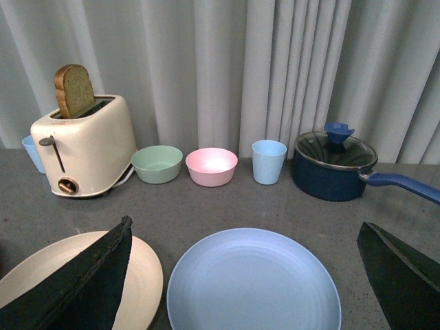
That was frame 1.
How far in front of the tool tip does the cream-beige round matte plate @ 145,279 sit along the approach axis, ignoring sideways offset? About 0.180 meters.
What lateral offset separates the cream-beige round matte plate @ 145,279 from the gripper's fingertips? Left 0.114 meters.
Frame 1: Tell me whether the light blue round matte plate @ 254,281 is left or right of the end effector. Right.
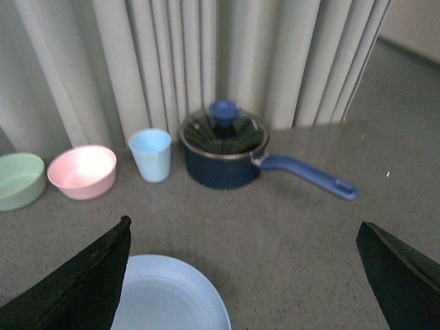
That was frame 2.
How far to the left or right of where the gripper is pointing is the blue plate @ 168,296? Left 0.078 meters.
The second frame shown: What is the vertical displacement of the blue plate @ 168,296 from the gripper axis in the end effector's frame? Down 0.264 meters.
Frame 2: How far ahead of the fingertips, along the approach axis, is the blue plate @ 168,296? About 0.156 meters.
